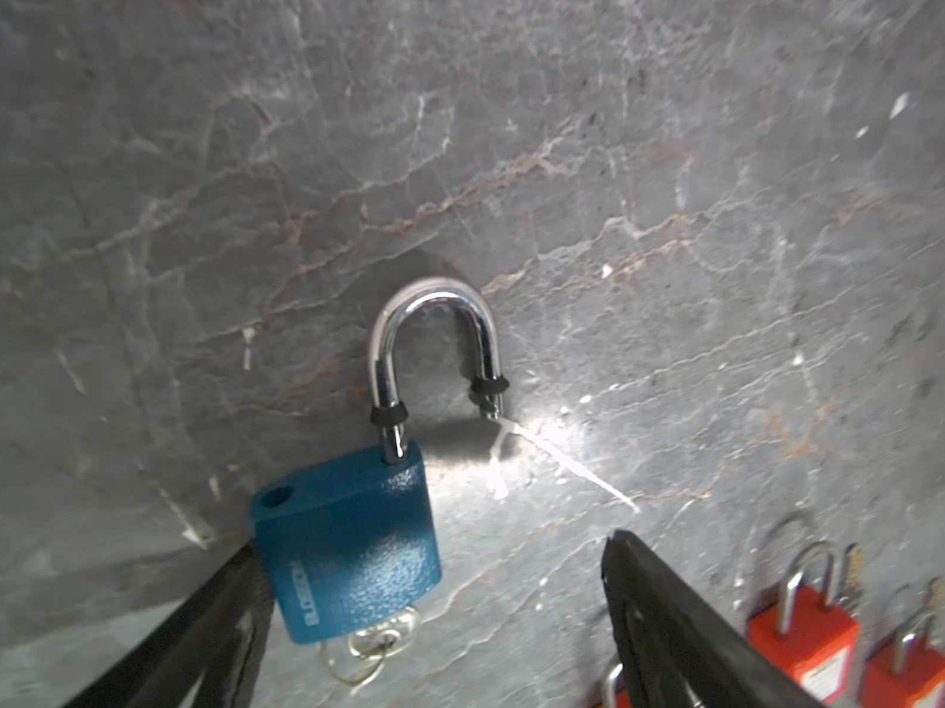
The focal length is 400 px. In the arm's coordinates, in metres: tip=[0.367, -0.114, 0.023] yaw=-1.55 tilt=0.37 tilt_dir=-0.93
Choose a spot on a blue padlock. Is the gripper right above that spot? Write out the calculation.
Blue padlock: at (348, 547)
Going straight down, the gripper lands at: (437, 566)
Error right in the picture ≈ -0.020 m
Error up in the picture ≈ 0.011 m
Picture right, in the arm's axes = (cos(yaw), sin(yaw)) = (cos(-1.55), sin(-1.55)) = (0.021, -1.000)
Picture up, in the arm's axes = (-sin(yaw), cos(yaw)) = (1.000, 0.021)
Move = error right · picture right + error up · picture up = -0.020 · (0.021, -1.000) + 0.011 · (1.000, 0.021) = (0.011, 0.020) m
New position = tip + move = (0.367, -0.114) + (0.011, 0.020) = (0.378, -0.094) m
Distance to move = √(0.011² + 0.020²) = 0.023 m
Lined up (within 0.02 m)? 0.023 ≥ 0.02, so no
